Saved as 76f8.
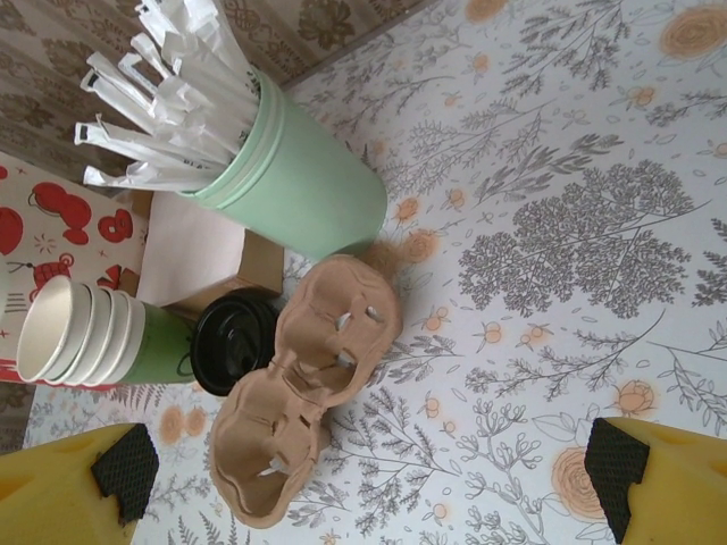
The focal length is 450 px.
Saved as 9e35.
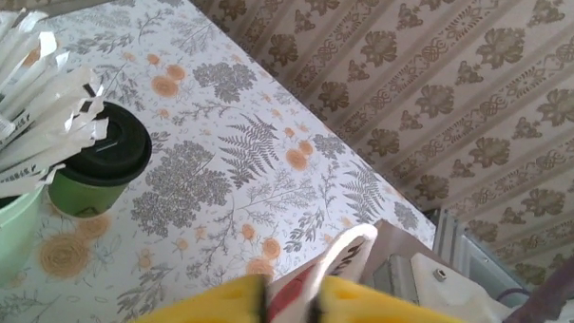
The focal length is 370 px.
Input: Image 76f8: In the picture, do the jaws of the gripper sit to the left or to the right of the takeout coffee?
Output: Right
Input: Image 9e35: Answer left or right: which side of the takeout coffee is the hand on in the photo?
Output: Right
